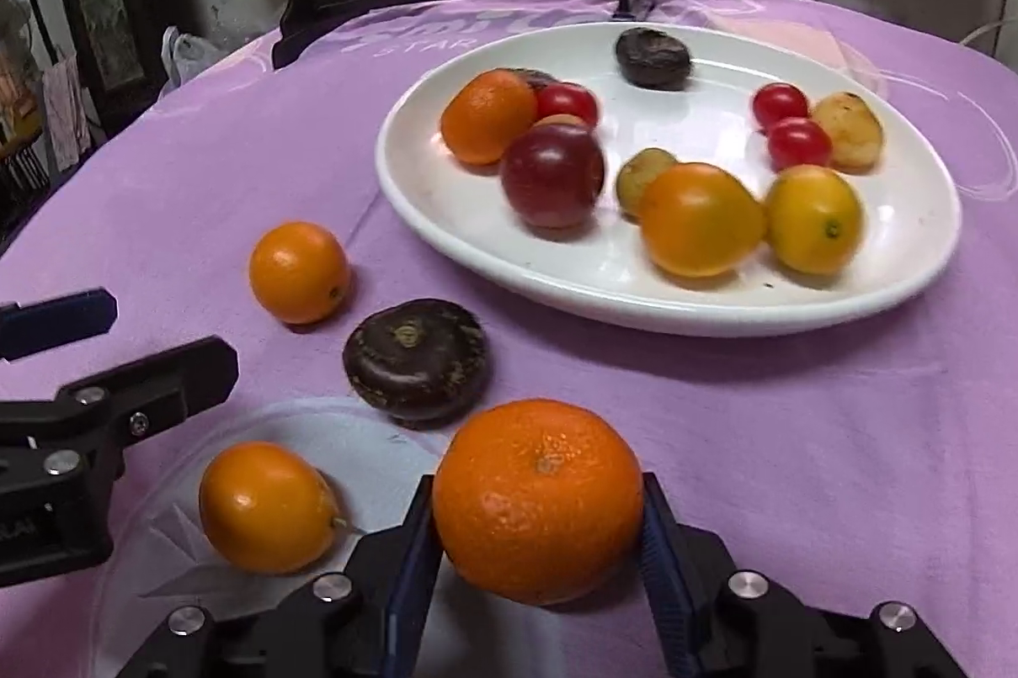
Operator: If the red tomato near x=799, y=140 gets towed away from the middle of the image, which side goes last, left or right? Format: JSON
Robot: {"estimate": "left"}
Operator: Calling sorted(objects, key=lambda o: o.y) on pixel coordinates with y pointing down, which is first, the dark chestnut-like fruit near x=415, y=360 or the red tomato near x=799, y=140? Format: JSON
Robot: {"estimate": "the red tomato"}
Operator: Moving sideways, through which edge could the red tomato near x=799, y=140 leave the frame only after the longer trip: right or left? Format: JSON
Robot: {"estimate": "left"}
